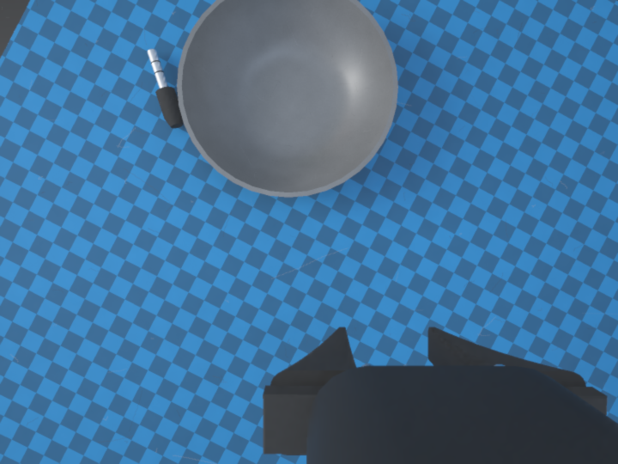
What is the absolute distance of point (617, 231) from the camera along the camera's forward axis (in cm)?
27.3

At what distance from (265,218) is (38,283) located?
0.17 metres

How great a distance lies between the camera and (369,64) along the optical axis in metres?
0.25

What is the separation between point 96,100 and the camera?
0.26 meters

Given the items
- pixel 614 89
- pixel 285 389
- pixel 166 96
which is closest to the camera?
pixel 285 389

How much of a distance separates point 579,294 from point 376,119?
203mm

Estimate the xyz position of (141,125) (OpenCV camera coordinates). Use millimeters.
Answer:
(-122, -78, 264)

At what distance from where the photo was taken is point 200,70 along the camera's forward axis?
241 mm

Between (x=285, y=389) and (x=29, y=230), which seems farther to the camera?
(x=29, y=230)

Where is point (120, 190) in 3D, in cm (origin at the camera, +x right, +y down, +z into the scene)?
(-13.7, -3.0, 26.5)

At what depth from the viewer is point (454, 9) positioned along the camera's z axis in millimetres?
268

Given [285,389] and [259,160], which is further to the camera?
[259,160]

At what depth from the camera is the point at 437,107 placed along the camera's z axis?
26.9cm

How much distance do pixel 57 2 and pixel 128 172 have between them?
13.1 cm

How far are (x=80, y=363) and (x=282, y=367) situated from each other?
14.8 centimetres

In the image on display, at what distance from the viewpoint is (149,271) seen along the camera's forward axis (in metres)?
0.27

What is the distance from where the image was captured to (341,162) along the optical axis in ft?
0.81
